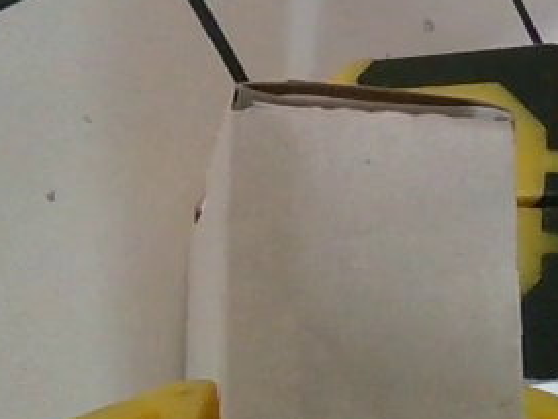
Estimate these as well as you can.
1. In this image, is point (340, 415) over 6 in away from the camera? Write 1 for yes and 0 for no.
0
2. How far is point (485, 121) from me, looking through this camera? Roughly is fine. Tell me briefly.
3 in, roughly.
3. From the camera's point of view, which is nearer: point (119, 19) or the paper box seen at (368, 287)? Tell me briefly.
Looks like the paper box seen at (368, 287).
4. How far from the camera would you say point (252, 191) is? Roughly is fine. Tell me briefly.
Approximately 3 in.
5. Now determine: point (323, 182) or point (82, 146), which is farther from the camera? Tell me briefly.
It would be point (82, 146).
